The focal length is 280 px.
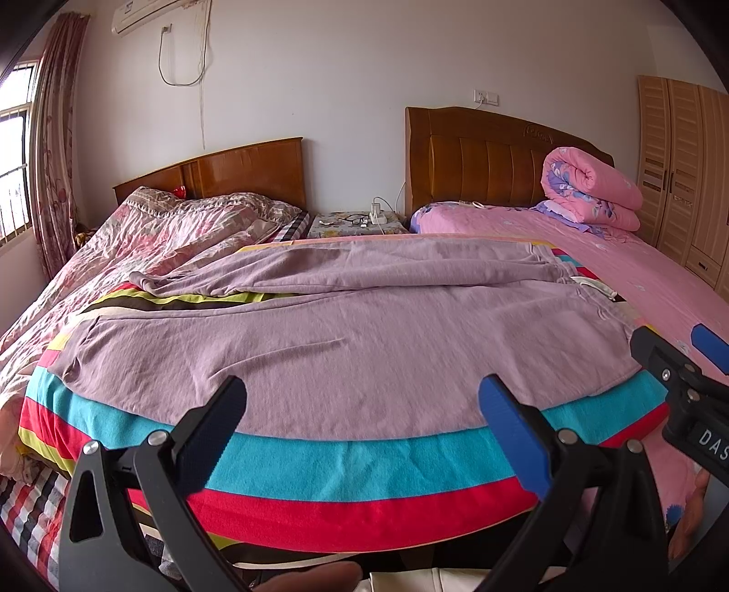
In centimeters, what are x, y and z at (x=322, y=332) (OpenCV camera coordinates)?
(-4.8, 3.9, 33.2)

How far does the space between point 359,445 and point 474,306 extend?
24.8 centimetres

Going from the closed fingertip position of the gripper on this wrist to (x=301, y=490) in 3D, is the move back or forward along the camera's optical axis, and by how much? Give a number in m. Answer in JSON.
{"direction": "forward", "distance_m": 0.041}

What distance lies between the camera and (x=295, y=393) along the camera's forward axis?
25.1cm

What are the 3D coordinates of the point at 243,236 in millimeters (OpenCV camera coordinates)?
(-545, -288, 1182)

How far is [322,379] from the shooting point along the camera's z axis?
0.875 feet

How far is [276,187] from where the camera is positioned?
155.9 centimetres

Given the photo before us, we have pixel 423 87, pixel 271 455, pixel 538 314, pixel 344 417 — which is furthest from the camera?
pixel 423 87

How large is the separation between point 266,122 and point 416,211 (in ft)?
3.496

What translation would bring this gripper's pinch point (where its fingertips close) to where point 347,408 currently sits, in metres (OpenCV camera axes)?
(-0.013, 0.061, 0.103)

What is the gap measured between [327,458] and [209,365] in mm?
168

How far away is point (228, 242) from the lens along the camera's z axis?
109.9 cm

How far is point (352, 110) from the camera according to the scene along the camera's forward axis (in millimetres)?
1384

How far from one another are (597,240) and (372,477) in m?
1.473

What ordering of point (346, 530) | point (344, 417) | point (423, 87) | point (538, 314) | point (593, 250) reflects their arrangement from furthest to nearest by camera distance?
1. point (423, 87)
2. point (593, 250)
3. point (538, 314)
4. point (344, 417)
5. point (346, 530)

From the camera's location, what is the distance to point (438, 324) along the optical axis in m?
0.334

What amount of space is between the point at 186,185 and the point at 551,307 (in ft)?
6.528

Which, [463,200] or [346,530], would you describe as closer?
[346,530]

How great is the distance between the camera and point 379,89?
4.321ft

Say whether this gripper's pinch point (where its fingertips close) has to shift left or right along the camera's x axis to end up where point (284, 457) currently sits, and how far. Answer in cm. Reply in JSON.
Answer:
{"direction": "left", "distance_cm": 6.4}

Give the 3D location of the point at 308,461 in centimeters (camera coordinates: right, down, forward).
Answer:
(-4.4, 12.9, 19.3)

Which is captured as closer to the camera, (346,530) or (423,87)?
(346,530)

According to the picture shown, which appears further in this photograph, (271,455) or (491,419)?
(271,455)

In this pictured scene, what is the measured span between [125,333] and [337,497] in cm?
36.5

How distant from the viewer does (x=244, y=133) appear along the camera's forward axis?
139.9cm

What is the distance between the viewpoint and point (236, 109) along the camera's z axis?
1.310m

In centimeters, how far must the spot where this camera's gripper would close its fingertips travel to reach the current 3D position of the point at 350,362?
15.8
